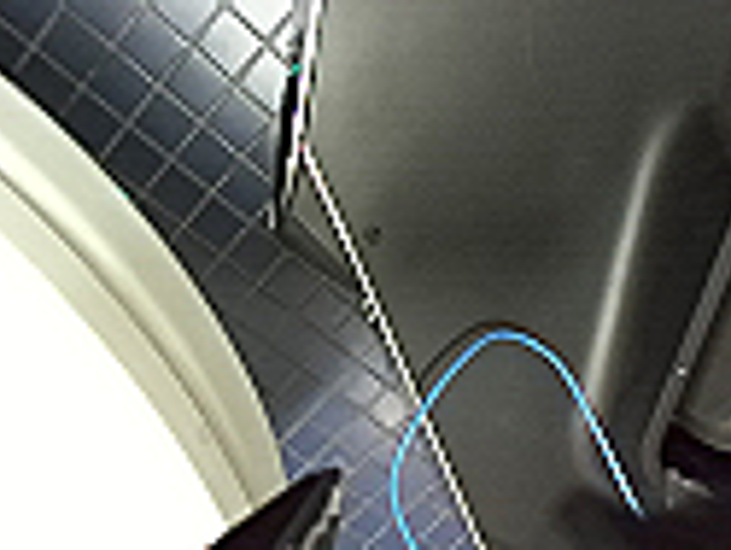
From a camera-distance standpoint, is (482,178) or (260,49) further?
(260,49)

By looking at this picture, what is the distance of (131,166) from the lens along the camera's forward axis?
58.7cm

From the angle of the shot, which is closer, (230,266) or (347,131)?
(347,131)

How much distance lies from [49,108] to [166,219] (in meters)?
0.155

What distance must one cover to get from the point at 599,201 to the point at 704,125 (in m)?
0.066

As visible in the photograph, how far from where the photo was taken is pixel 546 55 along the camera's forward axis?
0.273m

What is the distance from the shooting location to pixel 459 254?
0.961 ft

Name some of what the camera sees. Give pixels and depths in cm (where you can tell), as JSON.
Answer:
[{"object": "blue cable", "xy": [505, 336]}, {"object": "dark blue tiled floor", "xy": [195, 190], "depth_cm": 59.6}]

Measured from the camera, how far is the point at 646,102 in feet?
0.920

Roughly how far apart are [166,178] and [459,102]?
41.3cm

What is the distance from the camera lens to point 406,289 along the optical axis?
295mm

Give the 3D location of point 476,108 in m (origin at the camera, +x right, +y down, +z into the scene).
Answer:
(0.059, -0.088, 0.277)

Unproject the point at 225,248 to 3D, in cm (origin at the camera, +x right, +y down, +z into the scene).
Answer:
(-16.0, -3.0, 61.8)

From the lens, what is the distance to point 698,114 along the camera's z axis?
0.276 m

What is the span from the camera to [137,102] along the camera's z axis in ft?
1.856

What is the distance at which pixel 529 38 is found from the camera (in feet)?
0.887

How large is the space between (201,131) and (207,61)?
0.232 feet
